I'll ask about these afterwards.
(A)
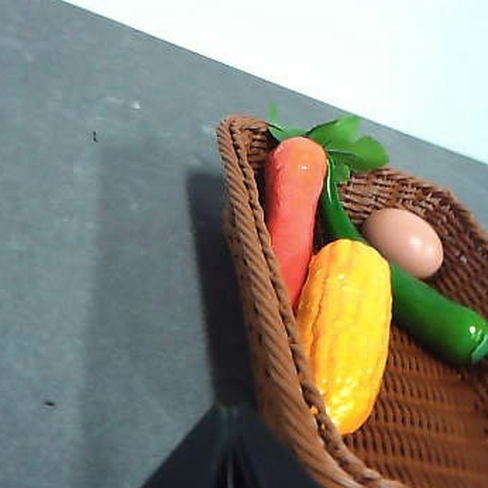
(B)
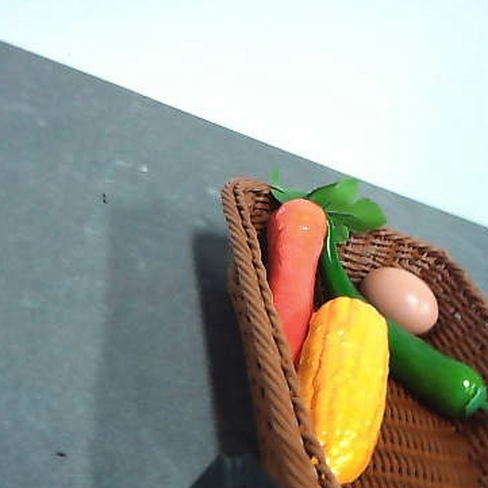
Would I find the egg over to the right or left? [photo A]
Right
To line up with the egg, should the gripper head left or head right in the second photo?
Right
